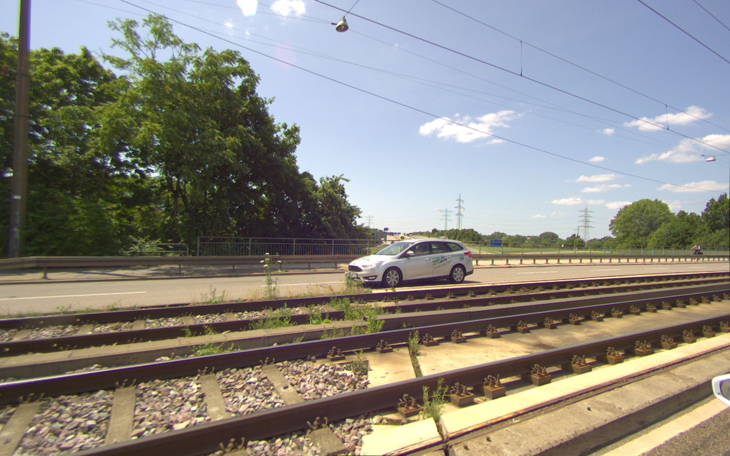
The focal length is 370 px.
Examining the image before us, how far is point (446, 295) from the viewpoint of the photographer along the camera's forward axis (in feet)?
30.3

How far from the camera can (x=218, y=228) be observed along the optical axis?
2234 cm

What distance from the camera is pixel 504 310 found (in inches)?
277

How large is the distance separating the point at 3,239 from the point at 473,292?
1808cm

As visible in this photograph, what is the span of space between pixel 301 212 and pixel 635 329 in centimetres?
2198

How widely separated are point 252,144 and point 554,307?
59.7 feet

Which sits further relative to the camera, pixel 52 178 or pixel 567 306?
pixel 52 178

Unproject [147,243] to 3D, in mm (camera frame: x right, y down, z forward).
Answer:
(-10066, 573, 17120)

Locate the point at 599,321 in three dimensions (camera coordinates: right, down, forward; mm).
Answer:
(4188, 1580, 6779)

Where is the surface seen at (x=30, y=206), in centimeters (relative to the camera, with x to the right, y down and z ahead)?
(-1396, -99, 1551)

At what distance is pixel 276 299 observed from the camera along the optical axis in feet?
26.5

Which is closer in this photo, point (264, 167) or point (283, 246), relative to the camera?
point (264, 167)

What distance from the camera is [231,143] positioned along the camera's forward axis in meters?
17.6

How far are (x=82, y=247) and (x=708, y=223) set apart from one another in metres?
89.3

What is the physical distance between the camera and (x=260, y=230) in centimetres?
2373

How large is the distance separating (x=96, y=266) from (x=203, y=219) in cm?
581

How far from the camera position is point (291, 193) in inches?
932

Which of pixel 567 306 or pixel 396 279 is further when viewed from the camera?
pixel 396 279

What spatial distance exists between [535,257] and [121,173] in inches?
1154

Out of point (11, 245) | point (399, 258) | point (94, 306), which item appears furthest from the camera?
point (11, 245)

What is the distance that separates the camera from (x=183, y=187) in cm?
2071

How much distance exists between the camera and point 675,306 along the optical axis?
8529 mm

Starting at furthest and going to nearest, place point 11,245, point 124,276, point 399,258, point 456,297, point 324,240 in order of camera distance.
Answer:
point 324,240
point 11,245
point 124,276
point 399,258
point 456,297
